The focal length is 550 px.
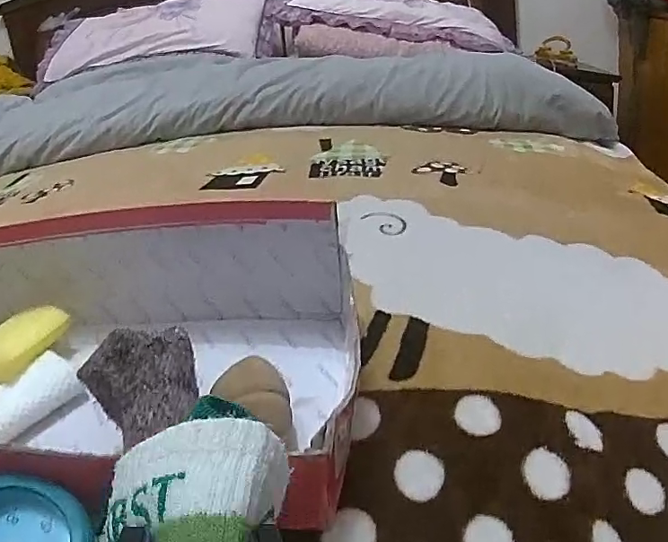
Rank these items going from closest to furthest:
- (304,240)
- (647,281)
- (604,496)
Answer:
(604,496) < (304,240) < (647,281)

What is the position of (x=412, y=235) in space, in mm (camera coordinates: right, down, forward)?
(73, -34, 507)

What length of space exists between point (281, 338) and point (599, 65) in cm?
228.3

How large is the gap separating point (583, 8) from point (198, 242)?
2283 millimetres

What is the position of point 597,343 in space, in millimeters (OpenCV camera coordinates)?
(189, 40, 360)

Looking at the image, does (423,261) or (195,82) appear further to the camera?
(195,82)

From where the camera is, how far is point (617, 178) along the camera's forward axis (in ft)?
2.459

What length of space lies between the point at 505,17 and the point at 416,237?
191.7cm

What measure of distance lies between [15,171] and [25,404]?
0.917 meters

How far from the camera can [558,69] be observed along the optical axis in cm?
186.7

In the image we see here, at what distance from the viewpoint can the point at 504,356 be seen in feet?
1.098

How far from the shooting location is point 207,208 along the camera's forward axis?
0.326 m

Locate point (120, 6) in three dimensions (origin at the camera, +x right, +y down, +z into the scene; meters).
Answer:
(-0.782, -1.138, 1.985)

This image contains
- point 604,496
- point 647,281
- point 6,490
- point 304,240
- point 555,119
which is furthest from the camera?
point 555,119

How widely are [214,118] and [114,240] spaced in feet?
2.320

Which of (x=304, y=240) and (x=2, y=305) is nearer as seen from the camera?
(x=304, y=240)

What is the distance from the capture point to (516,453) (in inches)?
10.24

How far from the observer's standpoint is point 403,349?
13.28 inches

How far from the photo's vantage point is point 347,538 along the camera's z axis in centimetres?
22.4

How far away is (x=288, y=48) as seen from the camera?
153.1 cm

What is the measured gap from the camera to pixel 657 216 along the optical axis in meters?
0.614

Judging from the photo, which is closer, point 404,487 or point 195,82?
point 404,487

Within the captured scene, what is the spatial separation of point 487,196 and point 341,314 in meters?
0.343
